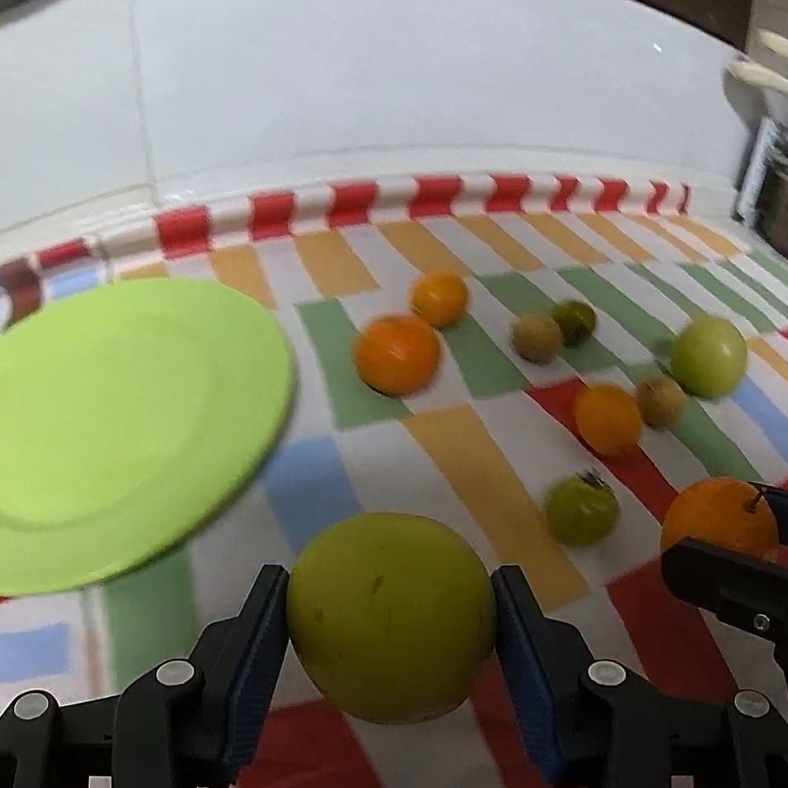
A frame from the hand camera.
> On the horizontal interval spanning the centers of the green apple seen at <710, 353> and the large yellow-green fruit seen at <388, 603>, which end, left or right, is the large yellow-green fruit seen at <388, 603> at?
Left
> If each object's y is its pixel distance from the top edge of the image, which is nearer zero, the green apple or the large yellow-green fruit seen at <388, 603>?
The green apple
> Camera's view: is rightward or leftward the way to push the green apple so it ends up touching the large yellow-green fruit seen at <388, 603>?
Leftward
> Which wording, farther from or closer to, turns 'the green apple is ___ the lens than the large yellow-green fruit seen at <388, 603>' into a correct statement?
Farther from
